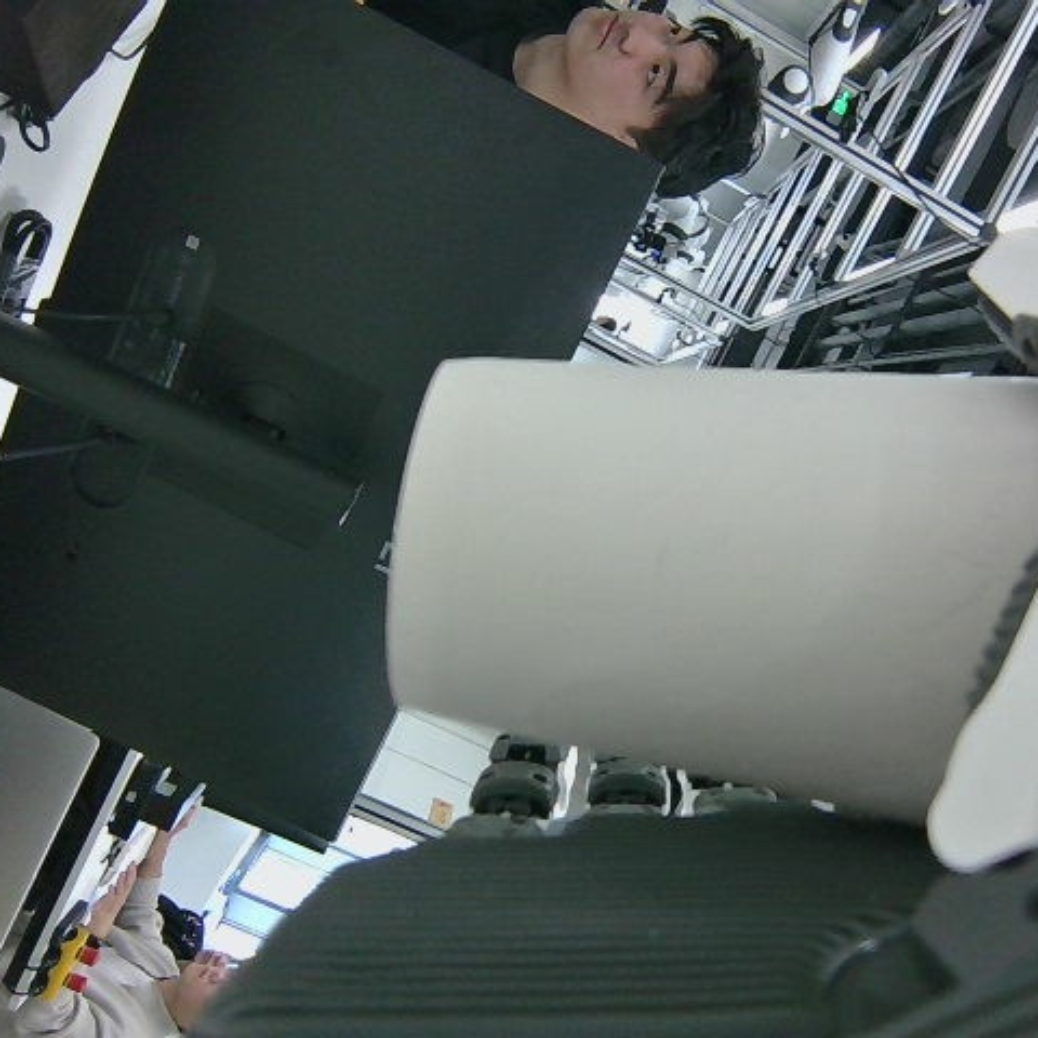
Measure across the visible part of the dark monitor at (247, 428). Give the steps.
Actual size ≈ 52.4 cm
Endpoints: (99, 731), (435, 46)
Size in the image = √((435 - 99)² + (731 - 46)²) = 763 px
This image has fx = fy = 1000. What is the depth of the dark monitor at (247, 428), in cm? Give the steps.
Distance from the camera = focal length · actual size / size in the image = 1000 · 52.4 / 763 = 68.7 cm
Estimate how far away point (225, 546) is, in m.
0.675
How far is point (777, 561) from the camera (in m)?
0.124
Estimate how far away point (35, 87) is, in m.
0.571
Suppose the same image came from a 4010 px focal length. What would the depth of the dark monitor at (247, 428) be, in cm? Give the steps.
Distance from the camera = focal length · actual size / size in the image = 4010 · 52.4 / 763 = 275.4 cm
